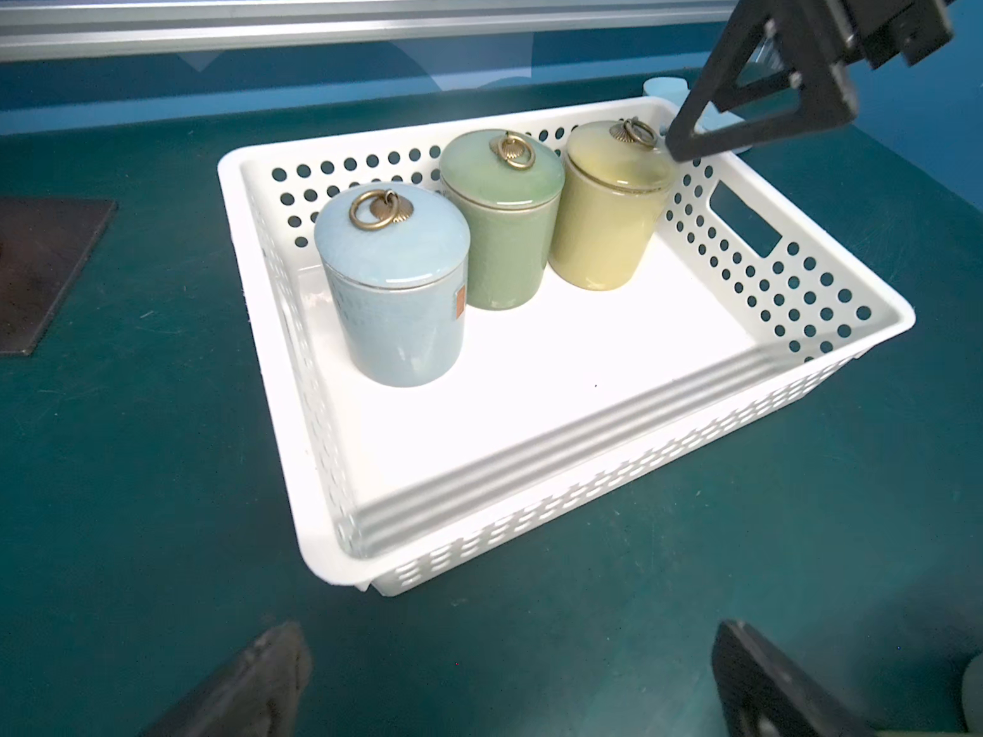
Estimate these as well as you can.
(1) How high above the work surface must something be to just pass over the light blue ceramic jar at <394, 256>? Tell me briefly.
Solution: Its top is 0.097 metres up.
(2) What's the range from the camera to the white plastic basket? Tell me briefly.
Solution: Around 0.331 metres.
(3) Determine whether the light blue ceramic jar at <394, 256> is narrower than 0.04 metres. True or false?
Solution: false
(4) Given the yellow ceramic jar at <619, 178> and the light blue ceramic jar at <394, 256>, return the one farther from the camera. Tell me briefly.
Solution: The yellow ceramic jar is more distant.
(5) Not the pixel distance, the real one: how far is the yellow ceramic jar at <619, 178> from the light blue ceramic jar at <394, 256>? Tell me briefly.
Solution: My estimate is 0.147 metres.
